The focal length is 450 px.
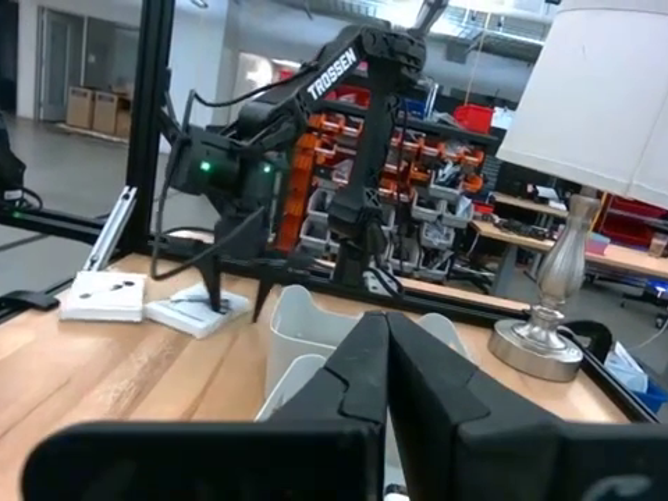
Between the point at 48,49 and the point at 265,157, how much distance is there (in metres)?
5.734

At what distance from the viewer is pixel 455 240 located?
2.259 metres

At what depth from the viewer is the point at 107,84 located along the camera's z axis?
5.002 meters

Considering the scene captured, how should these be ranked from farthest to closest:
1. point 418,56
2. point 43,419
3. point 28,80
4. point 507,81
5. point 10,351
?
point 28,80 → point 507,81 → point 418,56 → point 10,351 → point 43,419

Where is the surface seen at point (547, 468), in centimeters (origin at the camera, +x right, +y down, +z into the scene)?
(1.7, 1.8, 3.6)

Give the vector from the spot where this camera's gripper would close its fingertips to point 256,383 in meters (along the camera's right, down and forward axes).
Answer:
(-0.091, 0.117, 0.350)

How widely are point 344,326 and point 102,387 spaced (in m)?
0.252

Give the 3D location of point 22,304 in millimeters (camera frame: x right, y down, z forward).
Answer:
(-349, 60, 504)

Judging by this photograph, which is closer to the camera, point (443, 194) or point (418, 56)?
point (418, 56)

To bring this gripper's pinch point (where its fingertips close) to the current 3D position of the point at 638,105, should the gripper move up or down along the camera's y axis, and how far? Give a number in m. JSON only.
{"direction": "up", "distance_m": 0.174}

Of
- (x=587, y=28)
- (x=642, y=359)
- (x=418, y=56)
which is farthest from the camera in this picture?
(x=642, y=359)

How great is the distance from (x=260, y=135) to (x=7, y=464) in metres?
0.396

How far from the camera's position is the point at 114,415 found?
37.2cm

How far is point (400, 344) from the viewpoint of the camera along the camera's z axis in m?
0.085

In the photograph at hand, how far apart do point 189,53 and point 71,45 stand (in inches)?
54.47

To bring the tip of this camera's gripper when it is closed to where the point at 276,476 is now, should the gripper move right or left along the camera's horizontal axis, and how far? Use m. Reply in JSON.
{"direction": "left", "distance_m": 0.016}

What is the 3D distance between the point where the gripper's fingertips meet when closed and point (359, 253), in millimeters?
626

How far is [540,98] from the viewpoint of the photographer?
1.810 ft

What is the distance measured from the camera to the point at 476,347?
656 millimetres

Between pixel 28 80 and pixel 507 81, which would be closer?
pixel 507 81

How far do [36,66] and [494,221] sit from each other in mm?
5167

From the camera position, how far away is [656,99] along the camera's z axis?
465 millimetres

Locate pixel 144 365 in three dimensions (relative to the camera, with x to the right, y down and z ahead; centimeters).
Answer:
(-18.9, 11.5, 44.8)

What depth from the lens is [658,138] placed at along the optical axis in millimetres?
469

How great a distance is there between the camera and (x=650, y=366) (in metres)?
2.672

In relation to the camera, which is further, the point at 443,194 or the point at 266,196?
the point at 443,194

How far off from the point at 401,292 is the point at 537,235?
194.1 cm
